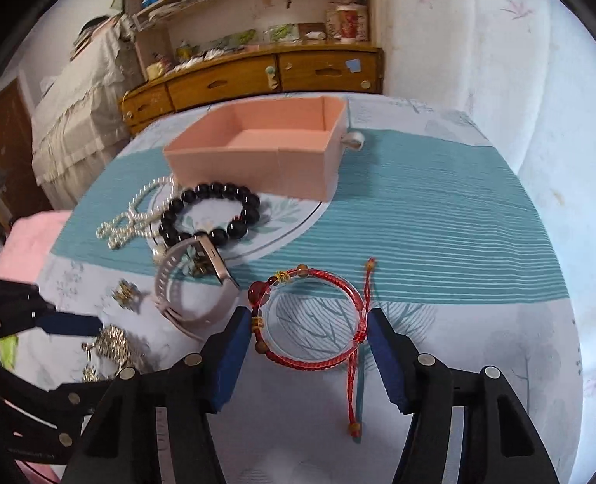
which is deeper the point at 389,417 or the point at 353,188 the point at 353,188
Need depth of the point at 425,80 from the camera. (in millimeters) 371 millimetres from the camera.
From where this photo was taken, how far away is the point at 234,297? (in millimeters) Roughly 129 millimetres from the viewpoint.
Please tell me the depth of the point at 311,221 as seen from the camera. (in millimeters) Looks like 166 millimetres.
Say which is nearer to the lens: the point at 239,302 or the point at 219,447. It looks like the point at 219,447 is nearer.
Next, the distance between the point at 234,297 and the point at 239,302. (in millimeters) Close to 5 millimetres.
